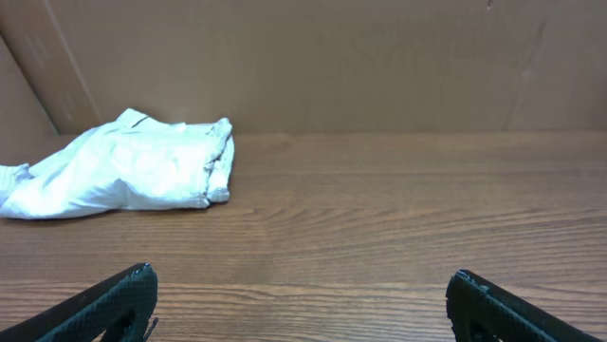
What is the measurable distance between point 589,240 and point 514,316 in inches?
15.30

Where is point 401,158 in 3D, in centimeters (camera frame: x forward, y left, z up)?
(52.1, -16.4, 2.3)

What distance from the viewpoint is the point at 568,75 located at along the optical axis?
0.55 m

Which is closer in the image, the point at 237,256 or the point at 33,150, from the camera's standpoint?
the point at 237,256

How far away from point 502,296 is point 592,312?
0.968 feet

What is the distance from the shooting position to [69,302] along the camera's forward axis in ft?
0.22

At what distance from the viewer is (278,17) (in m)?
0.51

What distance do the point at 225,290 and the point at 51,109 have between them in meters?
0.58

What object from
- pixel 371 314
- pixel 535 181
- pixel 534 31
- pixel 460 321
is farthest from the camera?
pixel 534 31

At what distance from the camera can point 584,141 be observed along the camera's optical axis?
559 mm

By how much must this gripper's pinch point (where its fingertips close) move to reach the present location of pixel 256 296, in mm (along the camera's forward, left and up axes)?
(195, 44, -84)

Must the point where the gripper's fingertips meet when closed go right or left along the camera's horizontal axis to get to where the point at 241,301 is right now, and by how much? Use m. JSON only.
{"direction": "left", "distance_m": 0.058}

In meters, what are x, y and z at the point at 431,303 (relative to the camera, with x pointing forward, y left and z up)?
(0.278, -0.115, -0.119)

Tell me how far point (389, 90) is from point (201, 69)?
1.136ft

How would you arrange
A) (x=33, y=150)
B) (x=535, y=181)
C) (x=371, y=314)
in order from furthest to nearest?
(x=33, y=150)
(x=535, y=181)
(x=371, y=314)

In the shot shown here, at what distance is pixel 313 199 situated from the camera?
1.395 ft

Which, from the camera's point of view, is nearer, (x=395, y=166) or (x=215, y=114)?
(x=395, y=166)

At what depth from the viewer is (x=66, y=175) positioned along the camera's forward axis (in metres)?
0.41

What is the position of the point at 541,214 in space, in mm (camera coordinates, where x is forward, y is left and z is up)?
(383, -297, -53)

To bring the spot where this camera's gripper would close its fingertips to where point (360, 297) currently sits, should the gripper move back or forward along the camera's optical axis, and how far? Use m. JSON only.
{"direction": "forward", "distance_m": 0.191}

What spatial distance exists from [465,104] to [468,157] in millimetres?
122

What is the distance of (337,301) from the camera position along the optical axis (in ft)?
0.93

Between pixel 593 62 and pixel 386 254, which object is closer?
pixel 386 254

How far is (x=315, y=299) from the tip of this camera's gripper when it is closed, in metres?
0.21

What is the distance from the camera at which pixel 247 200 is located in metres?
0.42

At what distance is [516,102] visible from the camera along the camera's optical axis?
0.57 meters

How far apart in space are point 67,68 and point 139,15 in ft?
0.60
